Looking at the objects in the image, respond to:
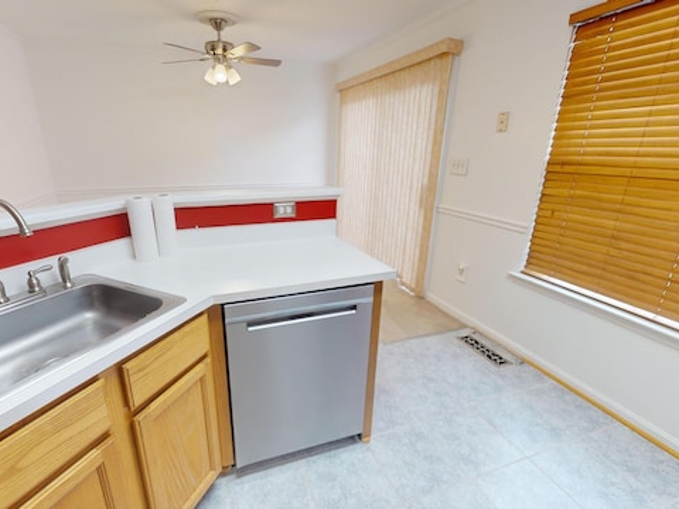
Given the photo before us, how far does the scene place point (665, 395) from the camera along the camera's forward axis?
172 centimetres

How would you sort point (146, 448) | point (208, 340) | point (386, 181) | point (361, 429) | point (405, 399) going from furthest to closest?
point (386, 181)
point (405, 399)
point (361, 429)
point (208, 340)
point (146, 448)

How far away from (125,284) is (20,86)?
3.34m

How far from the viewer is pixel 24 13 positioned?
2.33 metres

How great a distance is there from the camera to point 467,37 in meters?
2.48

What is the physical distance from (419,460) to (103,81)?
4390 mm

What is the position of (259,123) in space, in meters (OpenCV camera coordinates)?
(-1.04, -1.65, 4.07)

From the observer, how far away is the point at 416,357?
2.28m

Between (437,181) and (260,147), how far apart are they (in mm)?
2370

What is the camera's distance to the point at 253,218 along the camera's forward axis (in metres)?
1.59

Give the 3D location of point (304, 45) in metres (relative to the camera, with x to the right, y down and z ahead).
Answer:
(-0.40, -2.22, 3.49)

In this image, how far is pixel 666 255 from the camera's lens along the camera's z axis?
1.67 m

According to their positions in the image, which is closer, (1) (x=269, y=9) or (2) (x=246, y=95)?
(1) (x=269, y=9)

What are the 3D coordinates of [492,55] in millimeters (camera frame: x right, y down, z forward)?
(987, -1312, 2322)

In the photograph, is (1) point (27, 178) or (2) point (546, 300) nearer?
(2) point (546, 300)

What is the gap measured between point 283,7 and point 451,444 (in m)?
3.06

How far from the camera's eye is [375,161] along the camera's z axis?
3683 millimetres

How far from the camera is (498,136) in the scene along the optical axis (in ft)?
7.73

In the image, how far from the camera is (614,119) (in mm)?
1795

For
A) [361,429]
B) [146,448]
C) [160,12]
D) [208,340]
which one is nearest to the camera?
[146,448]

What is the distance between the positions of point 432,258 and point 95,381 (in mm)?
2722

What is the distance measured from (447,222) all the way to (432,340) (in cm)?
98

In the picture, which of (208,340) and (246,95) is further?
(246,95)
